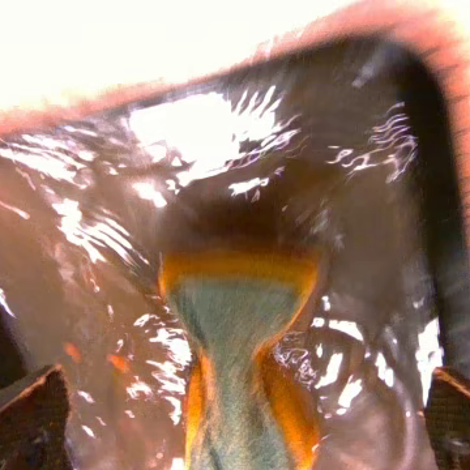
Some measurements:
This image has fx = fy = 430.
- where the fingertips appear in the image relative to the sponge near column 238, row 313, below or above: below
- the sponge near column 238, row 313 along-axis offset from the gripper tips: 4.4 cm
